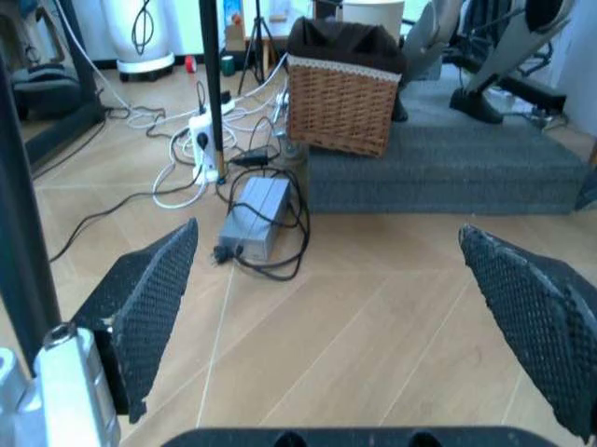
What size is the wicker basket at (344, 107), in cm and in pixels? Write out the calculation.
True size ~ 28.7 cm
Edges: (290, 98), (391, 115)
Size in the image = sqrt((391 - 290)**2 + (115 - 98)**2) = 102 px
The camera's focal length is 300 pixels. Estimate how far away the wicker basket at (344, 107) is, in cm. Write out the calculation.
Distance from the camera = focal length * true size / size in the image = 300 * 28.7 / 102 = 84.4 cm
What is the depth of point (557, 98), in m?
1.109
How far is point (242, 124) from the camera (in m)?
1.475
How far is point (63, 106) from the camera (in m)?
1.539
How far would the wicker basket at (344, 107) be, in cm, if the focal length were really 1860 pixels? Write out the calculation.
Distance from the camera = focal length * true size / size in the image = 1860 * 28.7 / 102 = 523.4 cm
